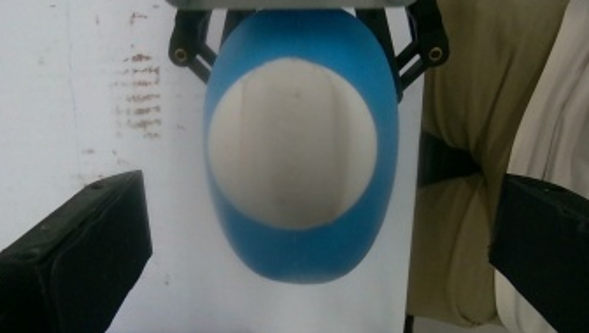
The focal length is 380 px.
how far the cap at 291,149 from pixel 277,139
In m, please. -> 0.003 meters
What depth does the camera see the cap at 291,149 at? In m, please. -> 0.063 meters
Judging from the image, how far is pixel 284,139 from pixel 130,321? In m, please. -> 0.366 meters
